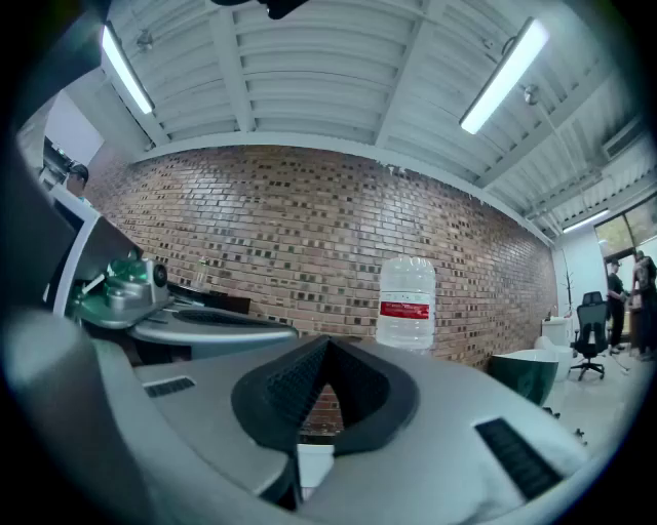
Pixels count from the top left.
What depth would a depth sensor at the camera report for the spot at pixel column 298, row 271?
around 984 mm

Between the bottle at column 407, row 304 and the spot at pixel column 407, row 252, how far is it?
around 692 mm

